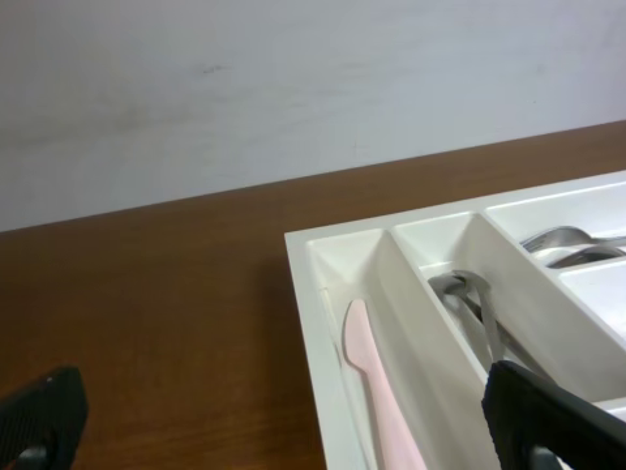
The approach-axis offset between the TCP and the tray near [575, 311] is 14.2 centimeters.
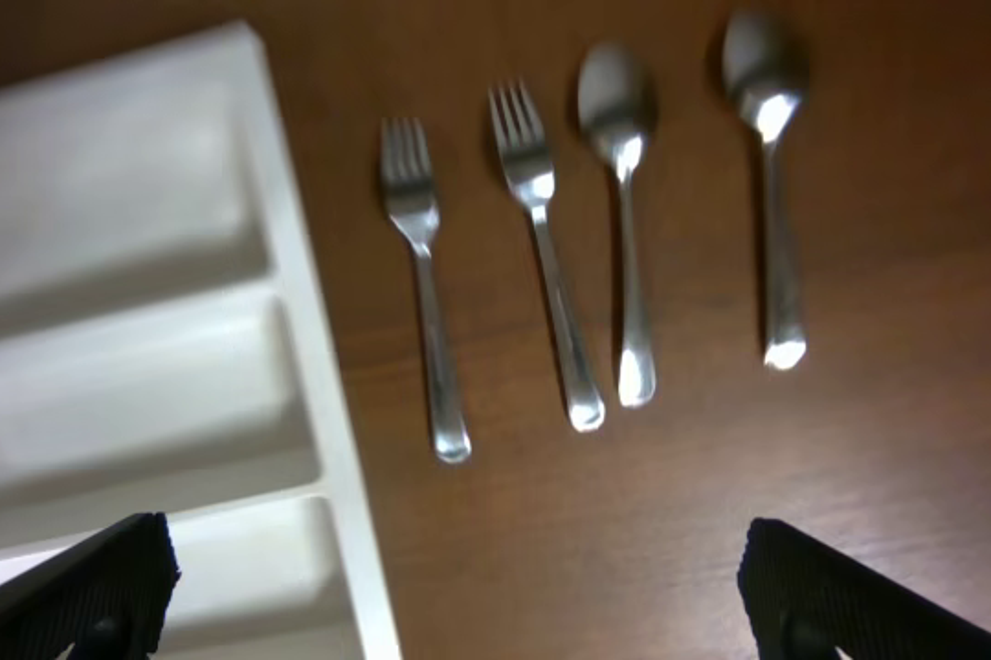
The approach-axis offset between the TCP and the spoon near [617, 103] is 26.3 centimeters.
